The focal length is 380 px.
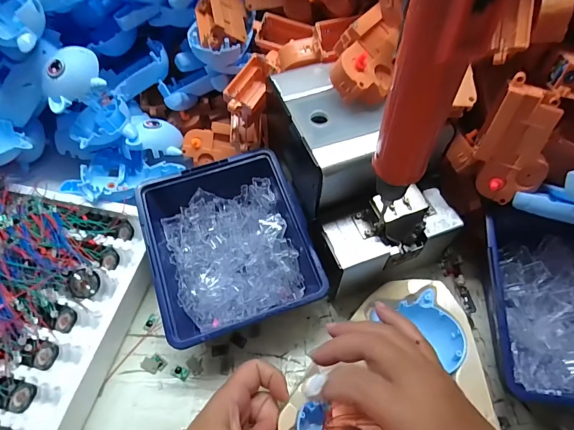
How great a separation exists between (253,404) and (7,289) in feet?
0.80

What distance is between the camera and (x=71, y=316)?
0.36 m

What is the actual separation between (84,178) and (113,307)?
0.508ft

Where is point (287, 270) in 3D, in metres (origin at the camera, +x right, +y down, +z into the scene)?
(0.000, 0.052, 0.354)

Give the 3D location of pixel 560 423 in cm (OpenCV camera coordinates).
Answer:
(22.5, 17.2, 30.9)

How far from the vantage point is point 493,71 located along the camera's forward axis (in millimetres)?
321

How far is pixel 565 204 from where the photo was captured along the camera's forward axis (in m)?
0.30

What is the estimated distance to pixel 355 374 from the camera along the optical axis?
22.0cm

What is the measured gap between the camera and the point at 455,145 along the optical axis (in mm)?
333

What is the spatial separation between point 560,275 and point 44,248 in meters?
0.48

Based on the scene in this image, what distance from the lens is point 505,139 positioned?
300 millimetres

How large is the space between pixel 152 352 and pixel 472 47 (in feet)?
1.15

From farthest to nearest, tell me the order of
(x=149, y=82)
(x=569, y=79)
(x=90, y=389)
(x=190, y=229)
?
(x=149, y=82) > (x=190, y=229) > (x=90, y=389) > (x=569, y=79)

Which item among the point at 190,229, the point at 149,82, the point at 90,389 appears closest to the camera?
the point at 90,389

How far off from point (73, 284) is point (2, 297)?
0.06 m

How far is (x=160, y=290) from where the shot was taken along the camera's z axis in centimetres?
32.4

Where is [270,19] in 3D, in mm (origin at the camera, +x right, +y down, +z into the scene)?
(-17, -208, 399)

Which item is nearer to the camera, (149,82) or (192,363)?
(192,363)

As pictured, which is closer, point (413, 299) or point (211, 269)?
point (413, 299)

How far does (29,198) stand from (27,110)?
0.367 ft

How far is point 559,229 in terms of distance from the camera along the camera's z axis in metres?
0.35

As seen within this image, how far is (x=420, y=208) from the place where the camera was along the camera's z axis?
0.32m

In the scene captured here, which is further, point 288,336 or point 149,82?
point 149,82
